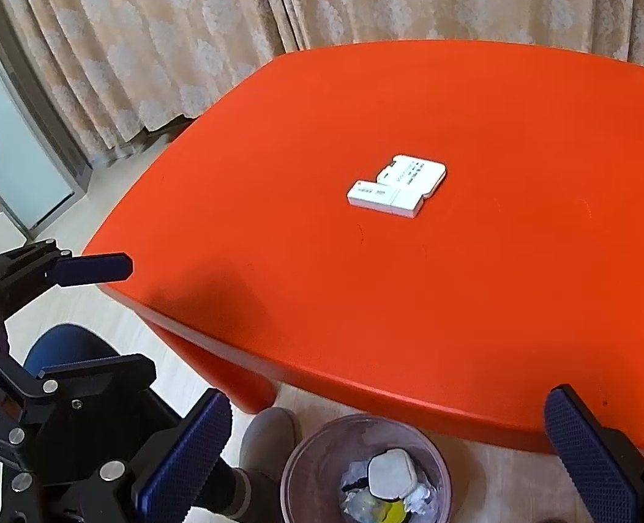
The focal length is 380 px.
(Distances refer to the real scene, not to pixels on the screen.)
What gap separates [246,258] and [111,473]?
230mm

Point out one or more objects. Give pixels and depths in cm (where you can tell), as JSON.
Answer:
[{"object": "orange table", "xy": [509, 287], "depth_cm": 20.6}, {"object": "small white box", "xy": [399, 180], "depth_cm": 28.6}, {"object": "white padded pouch", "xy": [392, 472], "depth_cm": 49.8}, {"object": "clear plastic trash bin", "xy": [295, 465]}]

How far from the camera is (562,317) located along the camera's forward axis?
18.2 centimetres

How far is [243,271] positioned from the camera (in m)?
0.285

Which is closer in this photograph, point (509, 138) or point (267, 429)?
point (509, 138)

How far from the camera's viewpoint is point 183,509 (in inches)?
2.95

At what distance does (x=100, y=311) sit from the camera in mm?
1105

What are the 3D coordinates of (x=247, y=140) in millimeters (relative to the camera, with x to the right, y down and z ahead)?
(-91, -142, 425)

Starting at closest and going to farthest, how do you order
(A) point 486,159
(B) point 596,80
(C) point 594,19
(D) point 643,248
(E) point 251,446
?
1. (D) point 643,248
2. (A) point 486,159
3. (B) point 596,80
4. (E) point 251,446
5. (C) point 594,19

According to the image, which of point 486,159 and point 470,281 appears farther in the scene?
point 486,159

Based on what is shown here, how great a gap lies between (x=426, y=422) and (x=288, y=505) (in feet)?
1.020

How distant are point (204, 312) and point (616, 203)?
32.2 cm

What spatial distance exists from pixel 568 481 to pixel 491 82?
2.016 feet

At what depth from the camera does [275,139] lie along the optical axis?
1.327 feet

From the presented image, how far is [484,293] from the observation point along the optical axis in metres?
0.209

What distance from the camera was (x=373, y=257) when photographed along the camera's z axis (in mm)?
253

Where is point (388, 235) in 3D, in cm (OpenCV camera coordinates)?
(4.6, -1.9, 26.2)

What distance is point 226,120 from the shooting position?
0.490 meters
